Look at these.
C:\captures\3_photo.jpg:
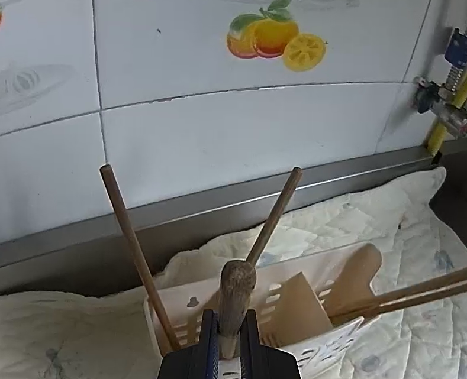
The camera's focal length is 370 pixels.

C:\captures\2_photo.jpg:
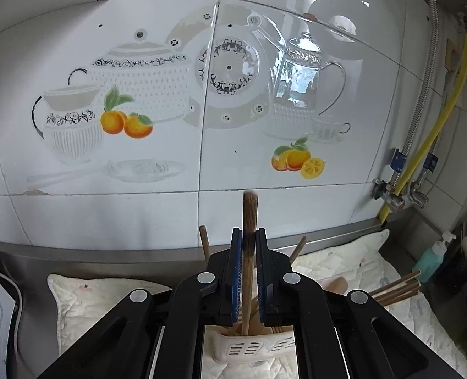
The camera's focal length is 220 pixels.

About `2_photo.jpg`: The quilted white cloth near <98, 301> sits 12.0 inches from the camera.
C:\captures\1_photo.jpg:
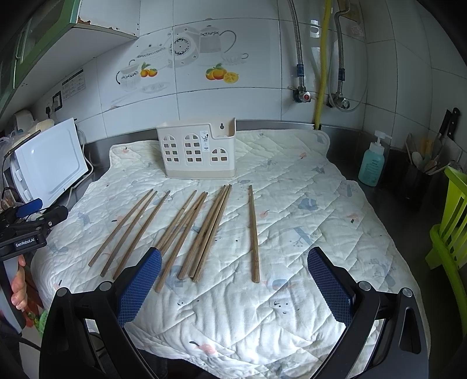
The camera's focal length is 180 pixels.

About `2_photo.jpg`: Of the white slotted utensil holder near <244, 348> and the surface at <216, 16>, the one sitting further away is the white slotted utensil holder near <244, 348>.
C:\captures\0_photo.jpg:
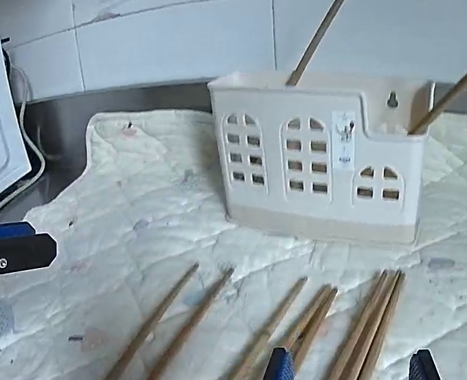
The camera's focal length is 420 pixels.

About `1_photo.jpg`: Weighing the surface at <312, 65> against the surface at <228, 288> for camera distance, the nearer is the surface at <228, 288>.
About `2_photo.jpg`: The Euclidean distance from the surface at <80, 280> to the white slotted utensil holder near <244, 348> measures 11.1 inches.
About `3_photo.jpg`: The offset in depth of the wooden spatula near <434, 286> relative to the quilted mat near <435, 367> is -4.2 inches.
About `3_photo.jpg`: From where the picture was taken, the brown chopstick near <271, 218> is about 9.5 inches away.
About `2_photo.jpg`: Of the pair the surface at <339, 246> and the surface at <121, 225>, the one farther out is the surface at <339, 246>.
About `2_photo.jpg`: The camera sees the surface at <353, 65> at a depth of 9.8 inches.
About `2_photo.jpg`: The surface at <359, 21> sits 8.3 inches from the camera.
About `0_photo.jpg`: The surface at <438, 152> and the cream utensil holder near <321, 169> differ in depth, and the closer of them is the cream utensil holder near <321, 169>.
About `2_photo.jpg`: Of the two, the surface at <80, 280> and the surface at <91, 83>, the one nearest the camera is the surface at <91, 83>.
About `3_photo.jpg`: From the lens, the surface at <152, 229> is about 13.2 inches away.
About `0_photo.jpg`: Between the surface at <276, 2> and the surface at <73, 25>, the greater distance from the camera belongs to the surface at <73, 25>.
